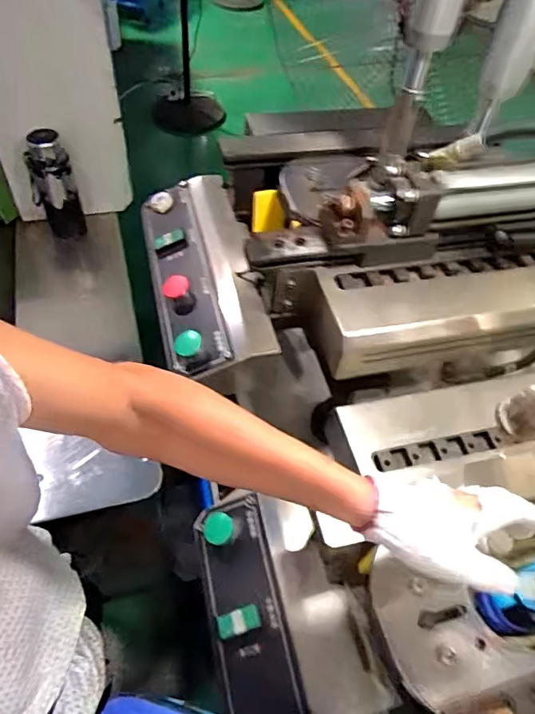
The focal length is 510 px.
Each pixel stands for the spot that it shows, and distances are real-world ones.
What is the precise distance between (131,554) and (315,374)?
652mm

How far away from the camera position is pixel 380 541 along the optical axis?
43.0 cm

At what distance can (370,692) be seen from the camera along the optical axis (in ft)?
1.849

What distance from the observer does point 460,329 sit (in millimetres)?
663

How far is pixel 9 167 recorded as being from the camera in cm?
115.2

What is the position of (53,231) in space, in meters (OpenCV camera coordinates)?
(-0.519, -0.305, 1.234)

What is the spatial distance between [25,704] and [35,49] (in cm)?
110.3

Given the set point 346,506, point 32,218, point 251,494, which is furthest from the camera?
point 32,218

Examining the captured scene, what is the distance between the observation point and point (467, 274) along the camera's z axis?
701 millimetres

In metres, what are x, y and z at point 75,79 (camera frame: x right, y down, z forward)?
(-0.397, -0.573, 1.052)

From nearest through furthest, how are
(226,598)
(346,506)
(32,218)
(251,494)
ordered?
(346,506)
(226,598)
(251,494)
(32,218)

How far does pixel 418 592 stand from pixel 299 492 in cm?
19.2

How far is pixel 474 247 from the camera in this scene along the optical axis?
0.736 metres

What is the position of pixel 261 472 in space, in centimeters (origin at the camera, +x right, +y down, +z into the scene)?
(-0.5, 10.0, 44.4)

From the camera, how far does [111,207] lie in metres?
1.307

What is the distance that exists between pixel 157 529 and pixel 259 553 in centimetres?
65.9

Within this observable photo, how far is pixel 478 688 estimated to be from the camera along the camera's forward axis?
0.478 metres

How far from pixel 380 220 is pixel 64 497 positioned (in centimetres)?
65.2

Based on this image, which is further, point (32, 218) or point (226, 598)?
point (32, 218)

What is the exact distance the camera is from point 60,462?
0.852m

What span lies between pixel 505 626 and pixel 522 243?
0.495 meters

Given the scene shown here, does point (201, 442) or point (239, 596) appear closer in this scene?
point (201, 442)

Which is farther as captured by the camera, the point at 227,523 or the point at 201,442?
the point at 227,523
